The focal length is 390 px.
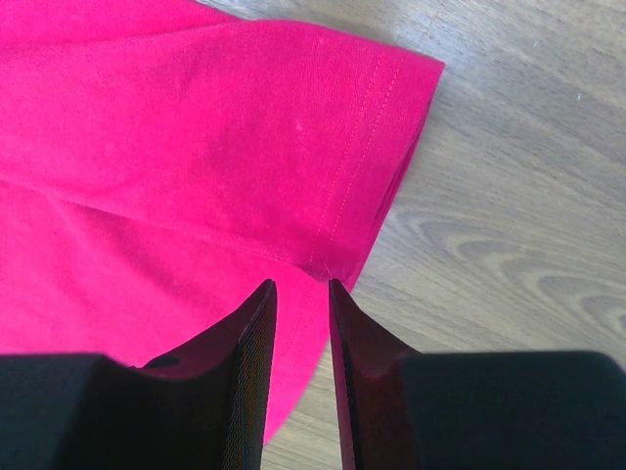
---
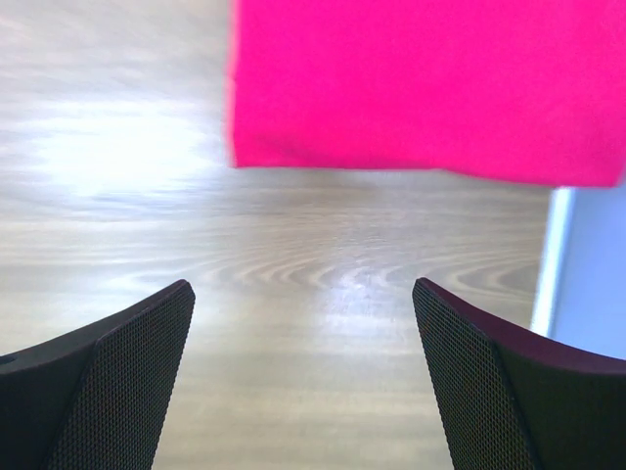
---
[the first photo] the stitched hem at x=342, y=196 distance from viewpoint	0.174 meters.
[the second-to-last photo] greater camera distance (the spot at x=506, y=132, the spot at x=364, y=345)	The spot at x=506, y=132.
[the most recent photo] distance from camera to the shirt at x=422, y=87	0.242 meters.
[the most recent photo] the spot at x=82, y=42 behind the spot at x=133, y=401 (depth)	0.144 meters.
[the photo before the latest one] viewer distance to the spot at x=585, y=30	0.137 meters.
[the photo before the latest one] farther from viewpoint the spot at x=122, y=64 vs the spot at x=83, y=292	The spot at x=83, y=292.
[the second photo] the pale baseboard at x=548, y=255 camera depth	0.267 meters.
